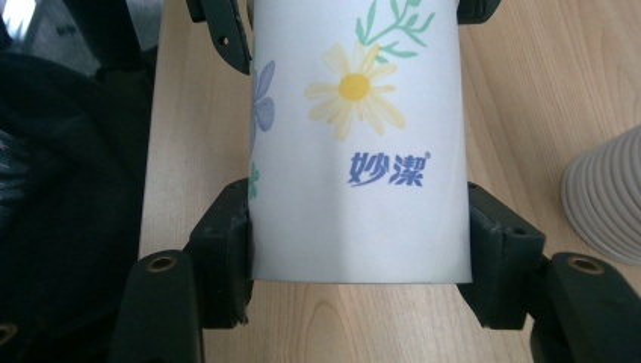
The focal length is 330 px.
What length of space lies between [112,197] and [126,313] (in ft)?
0.76

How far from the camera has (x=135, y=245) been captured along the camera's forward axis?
0.753ft

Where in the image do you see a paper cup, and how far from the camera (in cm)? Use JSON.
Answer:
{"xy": [359, 136], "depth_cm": 6.5}

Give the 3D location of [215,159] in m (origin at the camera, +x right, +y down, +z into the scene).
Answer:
(-0.065, -0.013, 0.203)

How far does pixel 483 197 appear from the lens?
0.08 meters

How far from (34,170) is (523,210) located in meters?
0.34

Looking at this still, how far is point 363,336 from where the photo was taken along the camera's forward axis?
6.70 inches

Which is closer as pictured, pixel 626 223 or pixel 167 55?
pixel 626 223

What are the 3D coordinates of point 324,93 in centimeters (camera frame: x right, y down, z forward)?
(0.1, -1.8, 6.6)

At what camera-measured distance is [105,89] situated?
0.30 meters

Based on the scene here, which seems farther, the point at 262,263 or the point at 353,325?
the point at 353,325

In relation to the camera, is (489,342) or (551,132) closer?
(489,342)

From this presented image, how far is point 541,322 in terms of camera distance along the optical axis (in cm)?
6.2

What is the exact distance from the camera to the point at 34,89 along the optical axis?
26.1 centimetres

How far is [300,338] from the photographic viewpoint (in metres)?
0.17

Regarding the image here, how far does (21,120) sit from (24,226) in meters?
0.08

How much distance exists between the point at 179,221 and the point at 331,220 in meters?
0.15

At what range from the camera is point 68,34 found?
0.98 metres
